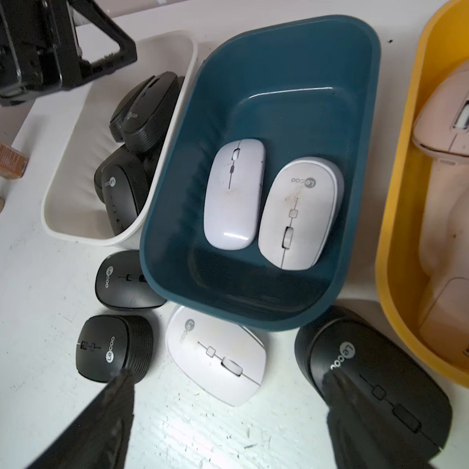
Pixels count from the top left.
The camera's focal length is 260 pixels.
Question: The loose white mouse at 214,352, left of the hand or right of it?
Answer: left

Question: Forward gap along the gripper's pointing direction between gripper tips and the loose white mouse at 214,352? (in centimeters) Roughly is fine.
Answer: 8

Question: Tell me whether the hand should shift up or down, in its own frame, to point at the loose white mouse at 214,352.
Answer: down

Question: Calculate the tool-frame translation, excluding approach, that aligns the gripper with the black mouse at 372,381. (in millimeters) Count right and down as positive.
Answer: [+88, +63]

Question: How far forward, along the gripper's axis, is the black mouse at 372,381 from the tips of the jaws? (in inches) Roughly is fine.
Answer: 2

